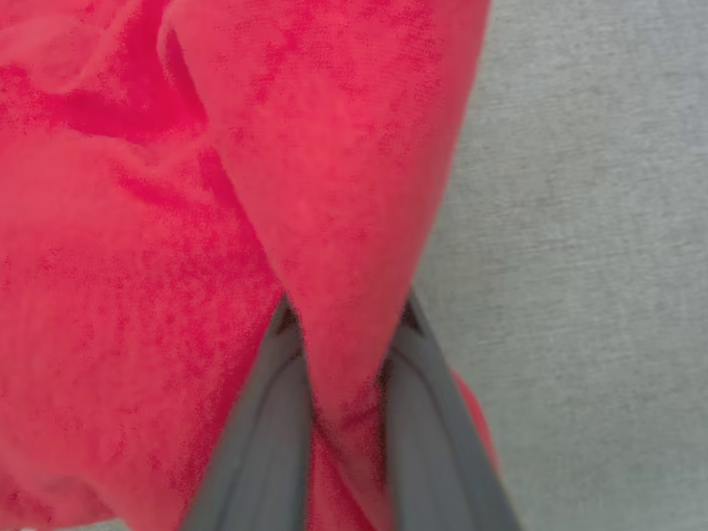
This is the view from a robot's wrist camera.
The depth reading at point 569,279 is 18.1cm.
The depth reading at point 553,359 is 17.7cm.
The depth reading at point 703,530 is 17.2cm.
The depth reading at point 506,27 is 19.2cm.
